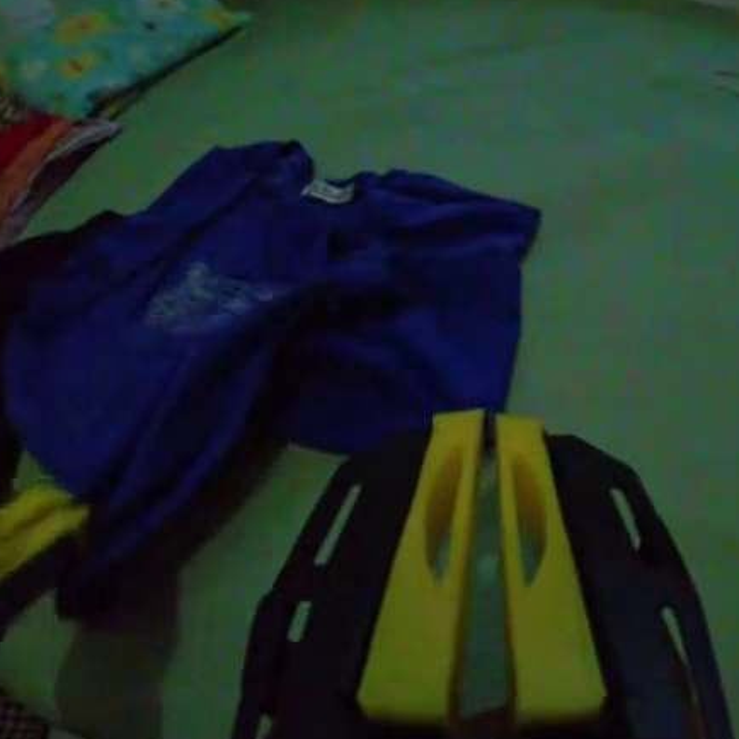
So is the surface at (499, 11) further from the camera than 3000 mm, would you say? Answer: no
So is the surface at (326, 75) further from the camera than 800 mm, would you say? Answer: yes
So is the surface at (566, 336) further from the camera than 380 mm, would you say? Answer: yes
So is the surface at (198, 101) further from the camera than 3000 mm, would you say? Answer: no
